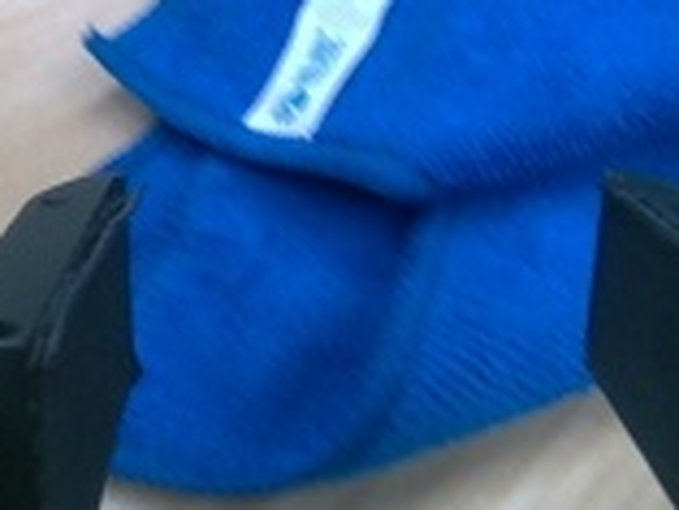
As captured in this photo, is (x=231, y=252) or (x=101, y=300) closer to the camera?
(x=101, y=300)

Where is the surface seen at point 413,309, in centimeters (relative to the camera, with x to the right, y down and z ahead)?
(1.1, 0.8, 14.9)

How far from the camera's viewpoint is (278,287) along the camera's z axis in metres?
0.159

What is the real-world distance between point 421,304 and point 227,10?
74mm

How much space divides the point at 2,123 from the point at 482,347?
106mm

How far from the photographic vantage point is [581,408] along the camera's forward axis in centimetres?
16.7

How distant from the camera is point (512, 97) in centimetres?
16.5

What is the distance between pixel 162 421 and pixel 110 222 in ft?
0.217

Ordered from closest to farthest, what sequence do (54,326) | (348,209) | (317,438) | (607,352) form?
1. (54,326)
2. (607,352)
3. (317,438)
4. (348,209)

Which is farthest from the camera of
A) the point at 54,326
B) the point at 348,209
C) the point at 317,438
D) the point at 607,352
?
the point at 348,209

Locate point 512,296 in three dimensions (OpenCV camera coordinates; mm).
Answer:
(27, 6, 153)

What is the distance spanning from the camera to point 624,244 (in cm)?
9.5

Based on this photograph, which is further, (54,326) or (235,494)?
(235,494)

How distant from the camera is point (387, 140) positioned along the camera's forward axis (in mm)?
163

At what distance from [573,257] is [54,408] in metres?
0.107

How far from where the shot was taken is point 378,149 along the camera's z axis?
0.162 meters

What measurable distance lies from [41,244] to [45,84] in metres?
0.118

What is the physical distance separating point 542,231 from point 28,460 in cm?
10.9

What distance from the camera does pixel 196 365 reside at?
15.4 centimetres

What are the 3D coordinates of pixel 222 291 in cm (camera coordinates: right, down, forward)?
(-2.0, 0.6, 16.0)

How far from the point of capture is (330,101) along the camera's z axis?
6.73 inches

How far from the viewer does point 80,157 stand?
182mm

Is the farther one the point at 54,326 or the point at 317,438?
the point at 317,438
